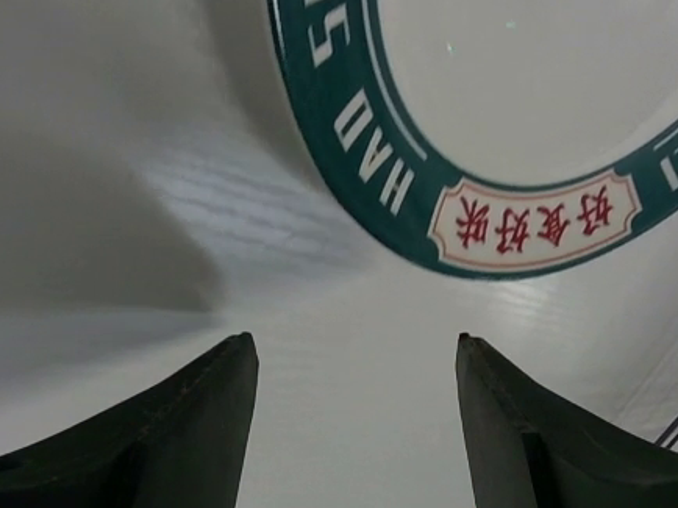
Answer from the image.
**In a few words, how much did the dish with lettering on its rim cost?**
Can't tell from the photo.

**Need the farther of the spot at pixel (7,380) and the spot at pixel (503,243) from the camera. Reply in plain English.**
It would be the spot at pixel (503,243).

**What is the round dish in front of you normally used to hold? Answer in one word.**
Food

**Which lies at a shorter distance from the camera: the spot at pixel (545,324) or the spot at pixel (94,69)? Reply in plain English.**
I'd say the spot at pixel (94,69).

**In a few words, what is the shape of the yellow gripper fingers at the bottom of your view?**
They're black, not yellow, and tapered.

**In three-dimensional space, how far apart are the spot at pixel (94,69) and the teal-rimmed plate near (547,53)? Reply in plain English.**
They're about 10.2 centimetres apart.

